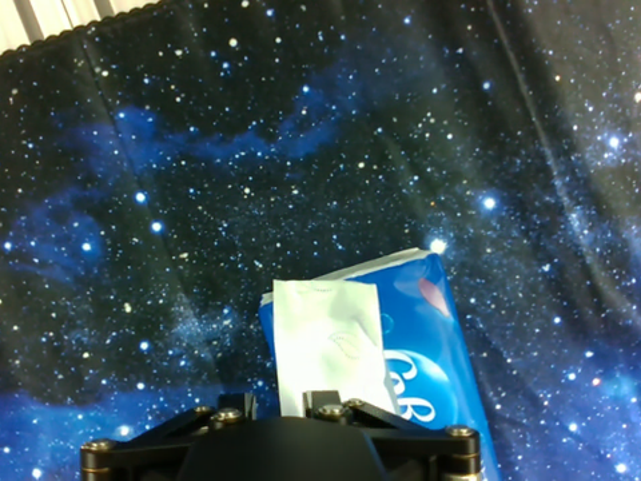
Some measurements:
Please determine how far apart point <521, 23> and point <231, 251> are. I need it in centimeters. 20.5 cm
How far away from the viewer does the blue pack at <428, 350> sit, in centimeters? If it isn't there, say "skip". 29.7 cm
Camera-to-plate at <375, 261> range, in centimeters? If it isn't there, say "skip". skip
